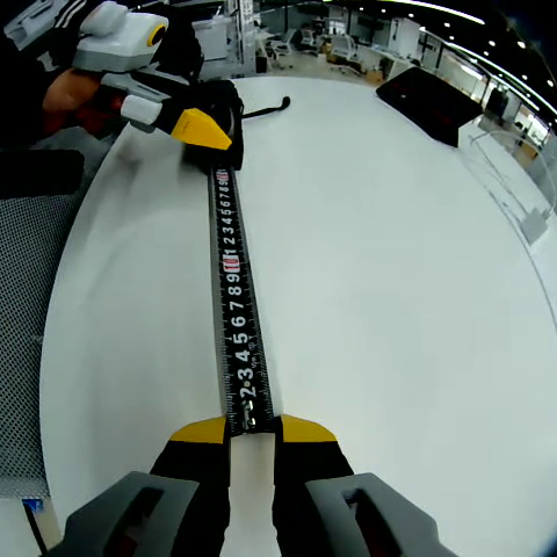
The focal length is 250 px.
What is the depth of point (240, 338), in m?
0.132
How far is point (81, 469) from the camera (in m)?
0.105
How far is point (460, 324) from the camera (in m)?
0.136
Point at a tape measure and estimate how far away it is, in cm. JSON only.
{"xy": [248, 409], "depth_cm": 11.0}
